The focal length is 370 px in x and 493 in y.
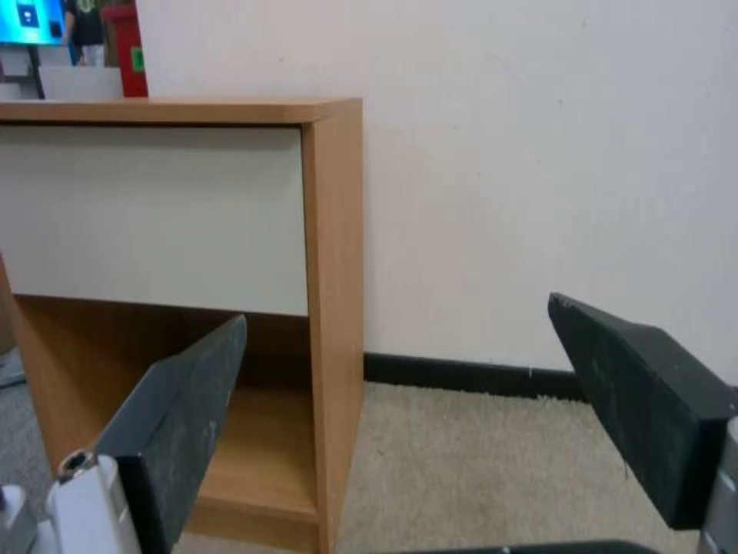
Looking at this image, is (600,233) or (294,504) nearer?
(294,504)

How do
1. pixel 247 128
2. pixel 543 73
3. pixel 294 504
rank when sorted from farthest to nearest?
pixel 543 73
pixel 294 504
pixel 247 128

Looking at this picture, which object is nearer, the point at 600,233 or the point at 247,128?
the point at 247,128

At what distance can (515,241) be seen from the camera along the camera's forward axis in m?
0.75

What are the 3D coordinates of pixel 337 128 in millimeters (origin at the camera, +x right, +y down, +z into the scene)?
(-40, -142, 475)

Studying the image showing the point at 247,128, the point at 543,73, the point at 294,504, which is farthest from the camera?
the point at 543,73

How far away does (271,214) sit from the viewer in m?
0.40

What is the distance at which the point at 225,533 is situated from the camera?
1.800ft

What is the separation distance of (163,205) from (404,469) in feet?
1.67

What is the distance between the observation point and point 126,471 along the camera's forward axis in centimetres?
7.4

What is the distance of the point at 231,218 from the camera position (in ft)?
1.34

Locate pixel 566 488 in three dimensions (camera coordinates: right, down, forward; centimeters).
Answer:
(34.6, 27.5, 65.5)

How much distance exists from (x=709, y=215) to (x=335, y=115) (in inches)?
28.55

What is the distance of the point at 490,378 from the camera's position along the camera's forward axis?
84.4 cm

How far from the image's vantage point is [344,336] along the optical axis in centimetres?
57.3

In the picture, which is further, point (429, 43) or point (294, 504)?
point (429, 43)

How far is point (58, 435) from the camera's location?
521mm

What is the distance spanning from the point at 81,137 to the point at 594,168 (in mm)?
786

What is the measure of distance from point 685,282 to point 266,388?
2.728 feet

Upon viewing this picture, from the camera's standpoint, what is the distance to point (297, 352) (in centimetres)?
78.8

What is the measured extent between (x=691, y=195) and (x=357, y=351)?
663 mm

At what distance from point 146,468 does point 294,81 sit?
0.70 m

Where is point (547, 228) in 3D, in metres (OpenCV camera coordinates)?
(0.350, -0.074, 0.735)
